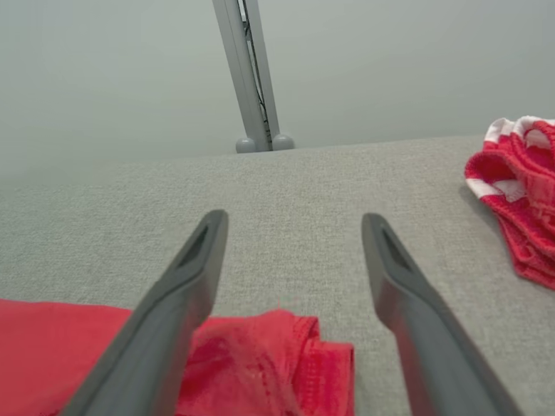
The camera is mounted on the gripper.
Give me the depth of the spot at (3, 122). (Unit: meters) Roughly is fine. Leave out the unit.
0.71
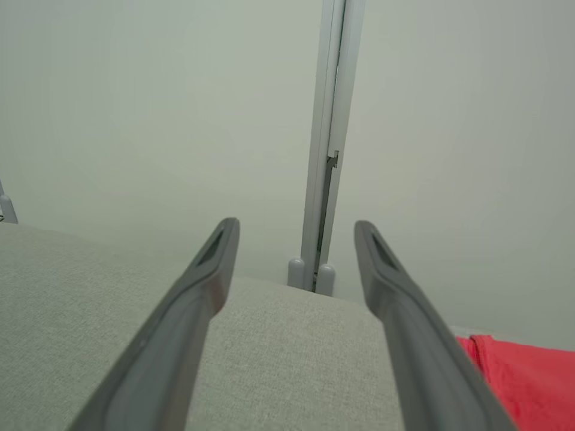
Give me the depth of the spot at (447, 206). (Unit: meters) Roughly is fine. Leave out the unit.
0.55
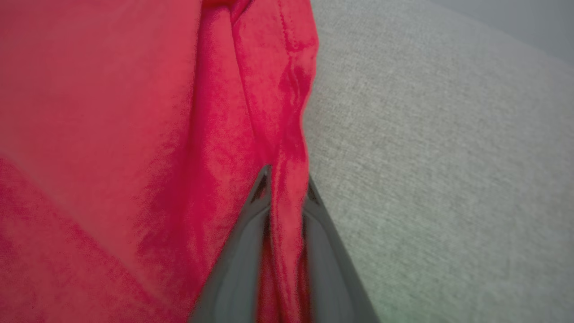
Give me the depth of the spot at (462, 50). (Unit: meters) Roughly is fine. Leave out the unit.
0.16
